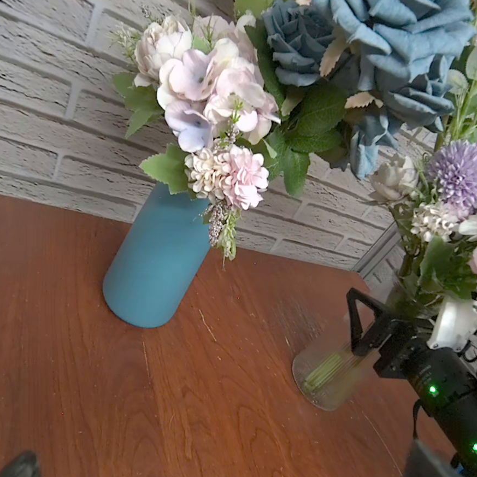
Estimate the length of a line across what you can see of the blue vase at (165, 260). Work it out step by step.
Physical span ≈ 8.8 cm
Edge pixels: (125, 238), (194, 276)
Span in the image = sqrt((194 - 125)^2 + (276 - 238)^2) = 79 px
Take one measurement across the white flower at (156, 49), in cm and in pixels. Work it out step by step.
Physical span ≈ 4.8 cm
Edge pixels: (138, 69), (183, 22)
Span in the image = sqrt((183 - 138)^2 + (69 - 22)^2) = 65 px
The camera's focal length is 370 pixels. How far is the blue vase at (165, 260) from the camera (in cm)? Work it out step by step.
Depth = focal length * physical span / span in the image = 370 * 8.8 / 79 = 41.2 cm
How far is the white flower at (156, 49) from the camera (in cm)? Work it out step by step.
Depth = focal length * physical span / span in the image = 370 * 4.8 / 65 = 27.3 cm
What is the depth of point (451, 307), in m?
0.38
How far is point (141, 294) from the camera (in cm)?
42.3
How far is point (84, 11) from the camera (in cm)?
41.9
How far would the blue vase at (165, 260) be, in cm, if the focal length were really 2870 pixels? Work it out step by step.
Depth = focal length * physical span / span in the image = 2870 * 8.8 / 79 = 319.7 cm
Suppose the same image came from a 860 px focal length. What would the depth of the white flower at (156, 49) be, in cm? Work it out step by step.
Depth = focal length * physical span / span in the image = 860 * 4.8 / 65 = 63.5 cm
